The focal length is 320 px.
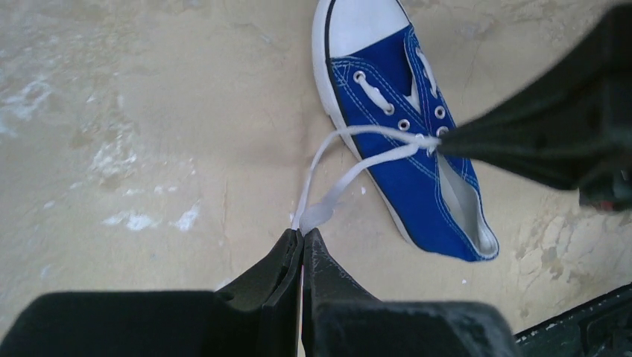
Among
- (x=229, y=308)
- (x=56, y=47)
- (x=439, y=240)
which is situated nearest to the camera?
(x=229, y=308)

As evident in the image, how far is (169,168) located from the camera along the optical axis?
0.253 m

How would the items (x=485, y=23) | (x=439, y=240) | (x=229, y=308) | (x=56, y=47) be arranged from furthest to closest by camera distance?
1. (x=485, y=23)
2. (x=439, y=240)
3. (x=56, y=47)
4. (x=229, y=308)

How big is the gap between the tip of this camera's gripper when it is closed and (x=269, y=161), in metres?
0.137

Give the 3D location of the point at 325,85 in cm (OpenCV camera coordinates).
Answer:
(0.3, -7.6, 25.4)

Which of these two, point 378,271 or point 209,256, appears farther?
point 378,271

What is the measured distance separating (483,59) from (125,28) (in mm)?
315

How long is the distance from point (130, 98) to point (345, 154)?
177mm

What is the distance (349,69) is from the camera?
0.244 meters

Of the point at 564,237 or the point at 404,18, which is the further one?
the point at 564,237

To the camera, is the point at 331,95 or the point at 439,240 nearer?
the point at 331,95

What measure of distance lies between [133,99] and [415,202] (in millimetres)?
240

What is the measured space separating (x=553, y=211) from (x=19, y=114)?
1.689 feet

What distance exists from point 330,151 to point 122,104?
167 millimetres

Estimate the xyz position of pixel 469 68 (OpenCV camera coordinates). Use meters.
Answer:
(0.146, -0.112, 0.313)

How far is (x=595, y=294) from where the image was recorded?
416 millimetres

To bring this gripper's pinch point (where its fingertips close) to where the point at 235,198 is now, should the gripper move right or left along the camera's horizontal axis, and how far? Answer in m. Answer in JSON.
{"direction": "left", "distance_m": 0.064}

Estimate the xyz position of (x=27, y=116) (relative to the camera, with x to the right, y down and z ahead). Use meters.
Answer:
(-0.206, -0.046, 0.222)

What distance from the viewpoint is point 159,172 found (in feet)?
0.824

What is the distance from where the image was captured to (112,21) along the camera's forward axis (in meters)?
0.227

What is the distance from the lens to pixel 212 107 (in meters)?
0.254

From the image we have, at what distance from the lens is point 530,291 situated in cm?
38.4

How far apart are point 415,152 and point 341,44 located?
103mm

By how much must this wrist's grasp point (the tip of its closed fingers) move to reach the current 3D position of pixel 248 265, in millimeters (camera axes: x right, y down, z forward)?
(-56, 50, 135)

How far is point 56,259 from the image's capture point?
24.1cm

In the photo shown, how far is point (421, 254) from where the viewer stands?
33.2 cm

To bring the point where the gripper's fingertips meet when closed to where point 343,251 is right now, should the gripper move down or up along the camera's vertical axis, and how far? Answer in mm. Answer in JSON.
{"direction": "down", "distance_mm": 42}
